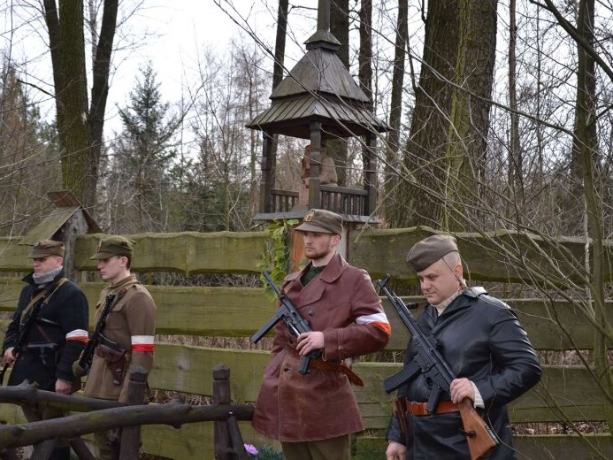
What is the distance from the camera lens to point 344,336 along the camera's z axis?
437cm

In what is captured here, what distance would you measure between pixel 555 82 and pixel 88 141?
858 centimetres

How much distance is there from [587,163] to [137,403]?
2954 mm

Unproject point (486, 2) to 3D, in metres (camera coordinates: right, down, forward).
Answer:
(1.57, -1.99, 6.77)

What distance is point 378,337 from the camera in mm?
4415

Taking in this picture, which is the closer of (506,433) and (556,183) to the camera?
(506,433)

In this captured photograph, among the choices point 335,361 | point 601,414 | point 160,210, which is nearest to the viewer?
point 335,361

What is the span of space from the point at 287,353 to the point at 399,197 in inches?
127

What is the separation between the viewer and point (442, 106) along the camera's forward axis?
23.8ft

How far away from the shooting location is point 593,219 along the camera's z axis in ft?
11.0

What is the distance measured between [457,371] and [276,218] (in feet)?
7.87

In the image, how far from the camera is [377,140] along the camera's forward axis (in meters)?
5.80

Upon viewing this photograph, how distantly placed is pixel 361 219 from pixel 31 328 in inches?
106

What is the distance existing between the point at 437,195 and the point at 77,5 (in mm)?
9558

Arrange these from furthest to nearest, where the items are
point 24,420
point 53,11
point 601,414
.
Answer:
point 53,11
point 24,420
point 601,414

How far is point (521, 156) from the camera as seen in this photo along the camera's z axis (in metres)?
4.06

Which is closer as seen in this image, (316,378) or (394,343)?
(316,378)

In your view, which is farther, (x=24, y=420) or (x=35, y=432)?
(x=24, y=420)

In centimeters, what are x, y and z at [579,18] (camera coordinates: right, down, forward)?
(112, -87, 319)

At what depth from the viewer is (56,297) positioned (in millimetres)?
5951

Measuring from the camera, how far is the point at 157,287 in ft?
21.9

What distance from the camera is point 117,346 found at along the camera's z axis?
5331 millimetres

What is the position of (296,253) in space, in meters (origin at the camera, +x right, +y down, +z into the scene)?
(-0.07, 0.17, 5.52)
